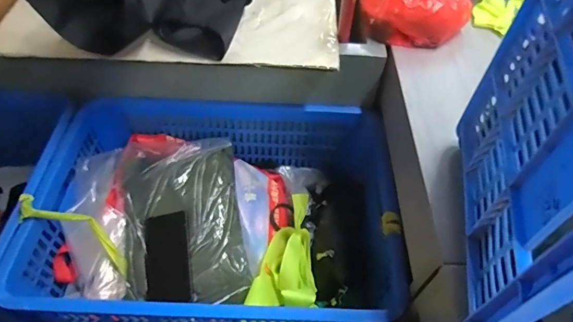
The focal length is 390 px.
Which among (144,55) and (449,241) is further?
(144,55)

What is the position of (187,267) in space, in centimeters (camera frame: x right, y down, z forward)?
(-17.6, 18.8, 72.2)

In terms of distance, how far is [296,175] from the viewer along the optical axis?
93.6cm

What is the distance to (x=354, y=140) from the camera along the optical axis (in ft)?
2.749

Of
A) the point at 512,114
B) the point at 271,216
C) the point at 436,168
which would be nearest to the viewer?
the point at 512,114

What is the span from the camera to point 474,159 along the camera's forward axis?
0.470 m

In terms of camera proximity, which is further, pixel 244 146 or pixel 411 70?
pixel 244 146

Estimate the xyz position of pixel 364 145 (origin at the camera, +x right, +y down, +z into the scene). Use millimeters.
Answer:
(166, -34, 831)

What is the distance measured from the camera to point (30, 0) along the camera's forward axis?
1.809ft

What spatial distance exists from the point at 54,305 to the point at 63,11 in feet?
1.405

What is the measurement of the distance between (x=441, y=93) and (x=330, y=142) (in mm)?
272

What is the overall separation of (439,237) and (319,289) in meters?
0.332

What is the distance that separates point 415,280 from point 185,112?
1.763 feet

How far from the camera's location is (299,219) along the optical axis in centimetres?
86.1

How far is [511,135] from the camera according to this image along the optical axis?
394 millimetres

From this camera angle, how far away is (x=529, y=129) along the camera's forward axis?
0.363 m

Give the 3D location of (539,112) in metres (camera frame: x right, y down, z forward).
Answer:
(0.229, -0.043, 0.348)

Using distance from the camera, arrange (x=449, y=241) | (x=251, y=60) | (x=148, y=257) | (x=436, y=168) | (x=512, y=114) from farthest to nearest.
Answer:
(x=148, y=257) > (x=251, y=60) > (x=436, y=168) > (x=449, y=241) > (x=512, y=114)

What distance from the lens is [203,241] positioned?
0.746m

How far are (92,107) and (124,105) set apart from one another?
0.193ft

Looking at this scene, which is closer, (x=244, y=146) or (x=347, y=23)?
(x=347, y=23)

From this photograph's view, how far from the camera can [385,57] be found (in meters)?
0.704

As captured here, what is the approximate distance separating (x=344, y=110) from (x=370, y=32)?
0.160m
